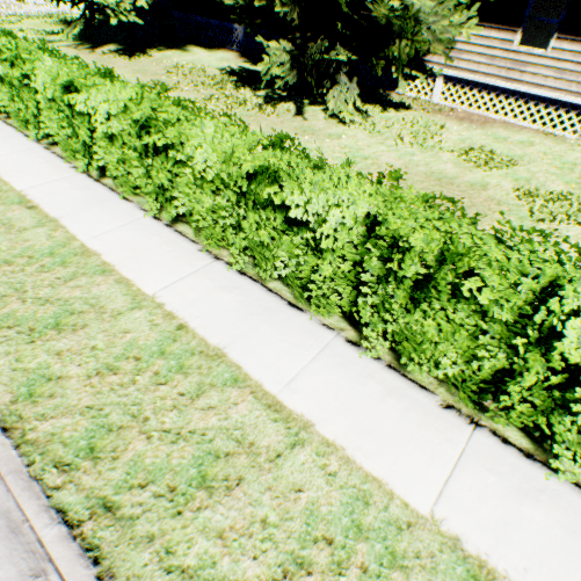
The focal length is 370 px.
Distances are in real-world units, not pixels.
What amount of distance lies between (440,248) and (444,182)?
5.74m

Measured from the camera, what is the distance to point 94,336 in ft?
14.6

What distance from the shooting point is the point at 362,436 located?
3633mm

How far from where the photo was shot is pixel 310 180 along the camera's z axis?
4171 millimetres

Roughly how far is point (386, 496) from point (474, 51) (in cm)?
1364

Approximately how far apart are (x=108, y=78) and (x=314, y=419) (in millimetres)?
7005

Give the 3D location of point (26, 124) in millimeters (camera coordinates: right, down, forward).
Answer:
(-6151, -3883, 8931)

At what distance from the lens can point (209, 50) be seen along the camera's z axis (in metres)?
17.8

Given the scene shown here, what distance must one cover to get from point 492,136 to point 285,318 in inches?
390

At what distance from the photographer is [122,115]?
592 cm

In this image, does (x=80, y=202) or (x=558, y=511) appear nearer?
(x=558, y=511)

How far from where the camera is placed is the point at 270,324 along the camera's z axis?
15.4 ft

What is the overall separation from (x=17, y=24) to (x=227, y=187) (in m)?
23.4

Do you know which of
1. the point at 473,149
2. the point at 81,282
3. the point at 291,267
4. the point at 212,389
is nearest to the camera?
the point at 212,389

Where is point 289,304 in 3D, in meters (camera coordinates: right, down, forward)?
(0.00, 0.18, 4.97)

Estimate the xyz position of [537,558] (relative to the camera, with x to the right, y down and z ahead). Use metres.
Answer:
(1.99, 2.15, 2.91)

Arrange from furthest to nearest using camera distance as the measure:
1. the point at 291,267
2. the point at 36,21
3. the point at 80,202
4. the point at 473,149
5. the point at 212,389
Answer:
the point at 36,21
the point at 473,149
the point at 80,202
the point at 291,267
the point at 212,389

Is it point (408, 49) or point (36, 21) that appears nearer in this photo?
point (408, 49)

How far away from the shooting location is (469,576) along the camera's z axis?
111 inches

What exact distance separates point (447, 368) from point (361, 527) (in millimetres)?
1653

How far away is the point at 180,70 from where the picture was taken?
14.4 metres

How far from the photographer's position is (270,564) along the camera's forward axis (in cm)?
286
